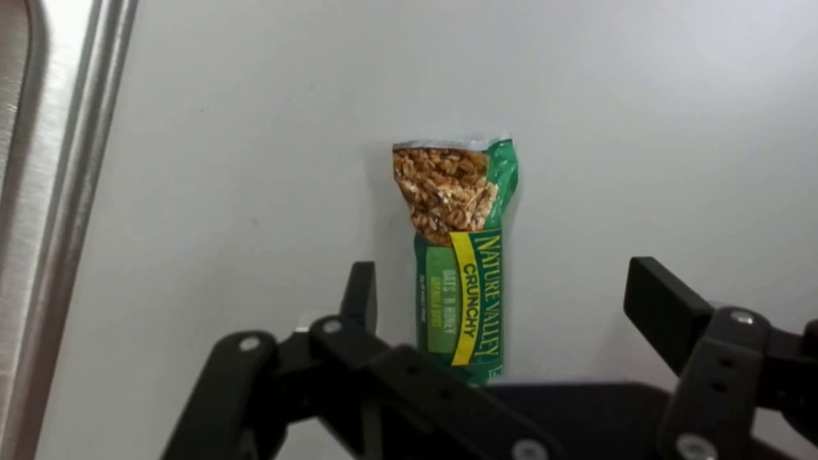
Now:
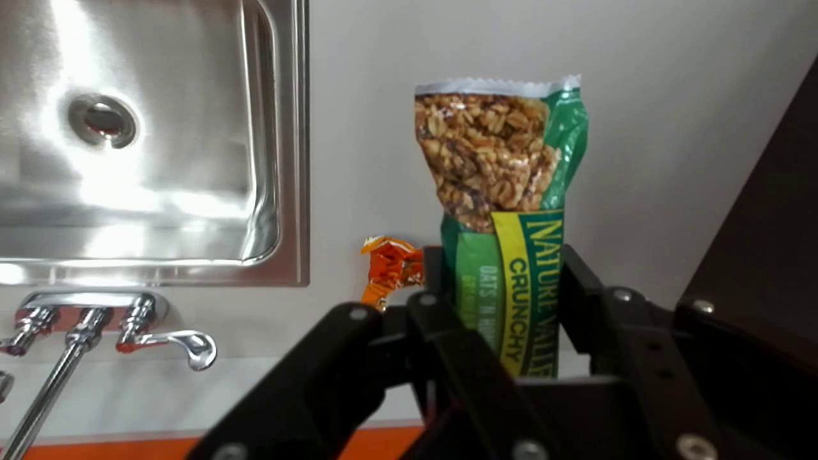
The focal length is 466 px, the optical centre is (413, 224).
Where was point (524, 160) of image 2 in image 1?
moved
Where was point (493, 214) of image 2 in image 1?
moved
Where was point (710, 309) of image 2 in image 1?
on the gripper
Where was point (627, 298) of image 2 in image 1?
on the gripper
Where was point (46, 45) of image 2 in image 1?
out of view
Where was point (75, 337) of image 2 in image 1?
out of view
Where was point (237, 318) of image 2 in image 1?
out of view
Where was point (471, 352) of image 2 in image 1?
on the gripper
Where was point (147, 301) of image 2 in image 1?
out of view
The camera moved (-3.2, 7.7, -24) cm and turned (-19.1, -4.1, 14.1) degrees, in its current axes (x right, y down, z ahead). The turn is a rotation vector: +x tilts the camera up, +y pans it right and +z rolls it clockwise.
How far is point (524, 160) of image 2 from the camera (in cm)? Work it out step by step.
In image 1: it moved, so can't triangulate
Depth ≈ 13.8 cm
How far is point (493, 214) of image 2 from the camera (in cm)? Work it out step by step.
In image 1: it moved, so can't triangulate
Depth ≈ 13.9 cm
